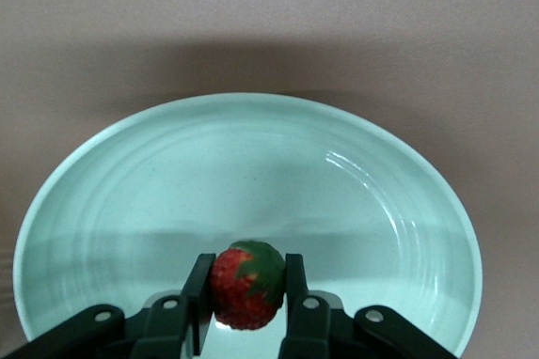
### For a 0.01 meters opening, is the red strawberry narrow enough?
No.

### Please compute the straight-line distance between the pale mint-green plate at (249, 172) and the red strawberry at (247, 287).
~0.049 meters.

### Which is farther out, the pale mint-green plate or the red strawberry?
The pale mint-green plate.

